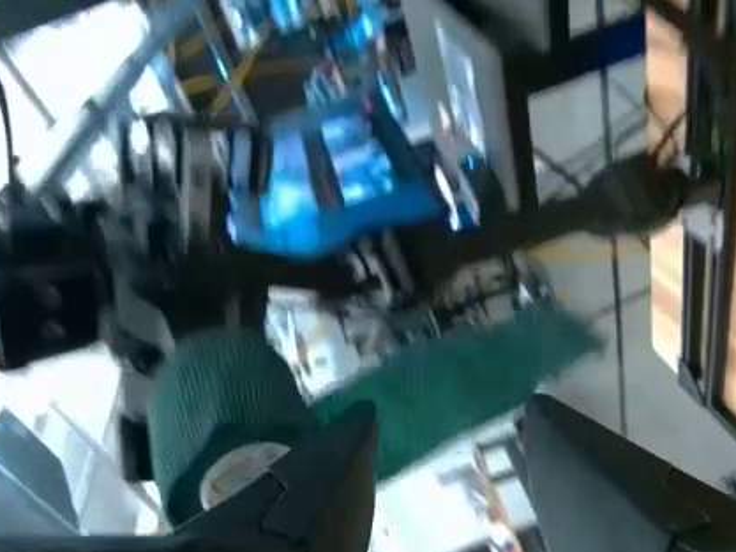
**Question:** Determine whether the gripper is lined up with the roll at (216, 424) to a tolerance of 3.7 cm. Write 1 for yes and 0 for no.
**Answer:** 0

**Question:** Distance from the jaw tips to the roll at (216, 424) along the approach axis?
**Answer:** 5.0 cm

